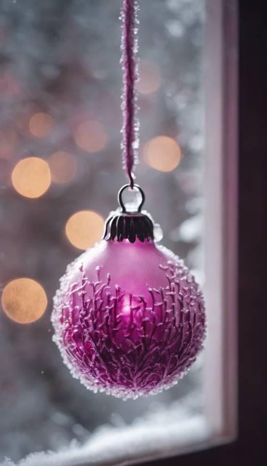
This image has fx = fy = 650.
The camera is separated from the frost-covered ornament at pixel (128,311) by 26.5 cm.
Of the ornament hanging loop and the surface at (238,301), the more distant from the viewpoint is the surface at (238,301).
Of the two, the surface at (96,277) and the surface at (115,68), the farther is the surface at (115,68).
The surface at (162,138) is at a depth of 42.6 cm.
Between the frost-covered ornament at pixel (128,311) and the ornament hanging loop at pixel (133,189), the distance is 6.7 cm.
